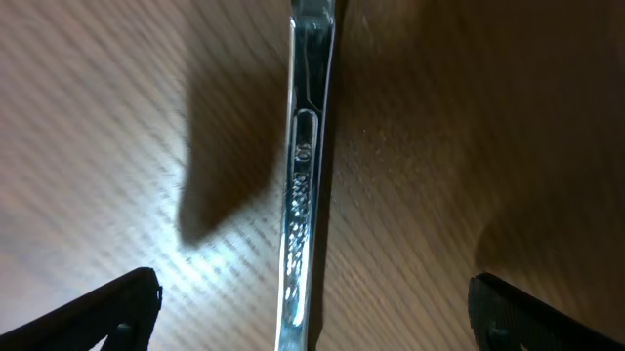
The distance from the gripper fingertips to the silver wrench at (x=296, y=264) is what? Answer in a sentence.
It measures 0.008 metres.
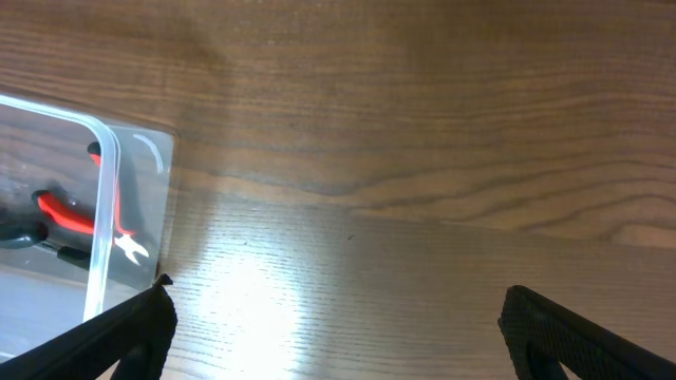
The distance from the gripper fingertips to the pliers at (x=69, y=220) is what? Answer in a sentence.
It measures 0.310 metres.
